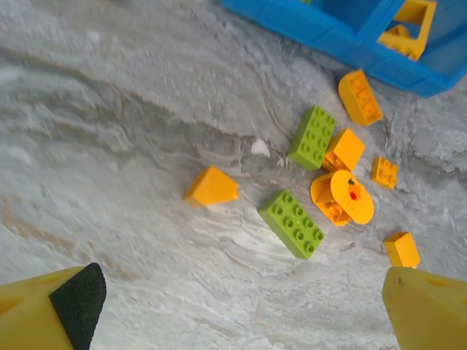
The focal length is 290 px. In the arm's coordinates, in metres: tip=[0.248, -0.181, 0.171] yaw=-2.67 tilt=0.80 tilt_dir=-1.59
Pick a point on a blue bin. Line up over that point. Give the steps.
Blue bin: at (314, 29)
Spot straight below the gripper: (155, 260)
Error right in the picture ≈ 0.135 m
Error up in the picture ≈ 0.230 m
Picture right, in the arm's axes = (cos(yaw), sin(yaw)) = (cos(-2.67), sin(-2.67)) = (-0.891, -0.454)
Picture up, in the arm's axes = (-sin(yaw), cos(yaw)) = (0.454, -0.891)
Move = error right × picture right + error up × picture up = 0.135 × (-0.891, -0.454) + 0.230 × (0.454, -0.891) = (-0.016, -0.266) m
Target = tip + move = (0.248, -0.181) + (-0.016, -0.266) = (0.232, -0.447) m
Distance to move = √((-0.016)² + (-0.266)²) = 0.266 m
Lined up already (within 0.02 m)? 0.266 ≥ 0.02, so no
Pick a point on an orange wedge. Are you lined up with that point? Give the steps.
Orange wedge: at (211, 187)
Spot straight below the gripper: (155, 260)
Error right in the picture ≈ 0.035 m
Error up in the picture ≈ 0.057 m
Picture right, in the arm's axes = (cos(yaw), sin(yaw)) = (cos(-2.67), sin(-2.67)) = (-0.891, -0.454)
Picture up, in the arm's axes = (-sin(yaw), cos(yaw)) = (0.454, -0.891)
Move = error right × picture right + error up × picture up = 0.035 × (-0.891, -0.454) + 0.057 × (0.454, -0.891) = (-0.005, -0.067) m
Target = tip + move = (0.248, -0.181) + (-0.005, -0.067) = (0.243, -0.248) m
Distance to move = √((-0.005)² + (-0.067)²) = 0.067 m
Lined up (within 0.02 m)? 0.067 ≥ 0.02, so no
